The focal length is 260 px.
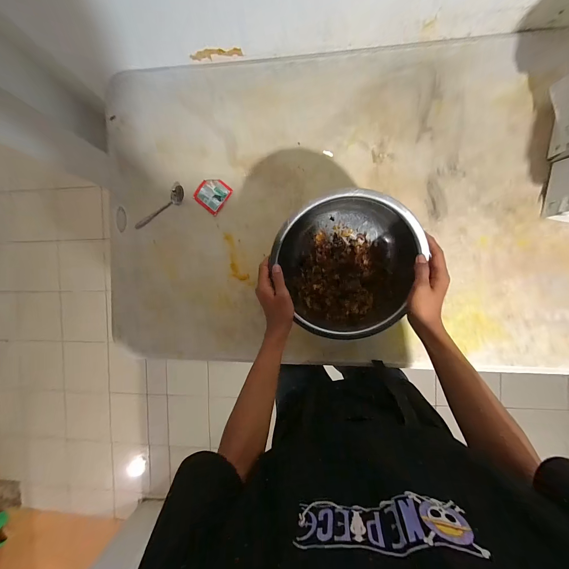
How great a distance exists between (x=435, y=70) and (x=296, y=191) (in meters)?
0.41

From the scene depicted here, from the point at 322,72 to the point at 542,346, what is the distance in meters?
0.81

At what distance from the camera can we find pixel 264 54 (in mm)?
628

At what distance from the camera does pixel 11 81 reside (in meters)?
0.59

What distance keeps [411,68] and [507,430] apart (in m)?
0.74

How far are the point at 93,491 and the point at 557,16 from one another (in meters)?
2.71

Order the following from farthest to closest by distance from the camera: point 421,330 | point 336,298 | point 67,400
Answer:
point 67,400 → point 336,298 → point 421,330

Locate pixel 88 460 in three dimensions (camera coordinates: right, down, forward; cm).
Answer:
(-119.1, 106.5, 153.2)

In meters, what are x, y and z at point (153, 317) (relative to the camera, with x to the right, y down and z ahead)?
(-0.351, 0.089, 0.686)

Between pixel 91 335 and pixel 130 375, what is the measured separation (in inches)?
15.58

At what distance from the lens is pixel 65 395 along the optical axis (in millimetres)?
1479

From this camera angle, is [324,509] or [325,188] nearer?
[324,509]

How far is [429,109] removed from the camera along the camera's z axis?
607 millimetres

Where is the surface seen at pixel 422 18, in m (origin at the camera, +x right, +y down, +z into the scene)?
(0.287, -0.555, 0.557)

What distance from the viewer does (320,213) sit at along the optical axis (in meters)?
0.55

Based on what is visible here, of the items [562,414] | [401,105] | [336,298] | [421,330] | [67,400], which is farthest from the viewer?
[67,400]

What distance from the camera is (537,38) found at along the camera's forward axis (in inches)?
22.86

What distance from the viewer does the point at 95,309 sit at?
1.58 meters

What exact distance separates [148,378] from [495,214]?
5.456ft

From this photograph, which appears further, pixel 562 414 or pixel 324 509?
pixel 562 414

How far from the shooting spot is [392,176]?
24.55 inches

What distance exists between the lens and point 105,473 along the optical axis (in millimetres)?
1552

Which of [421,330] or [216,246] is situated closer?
[421,330]
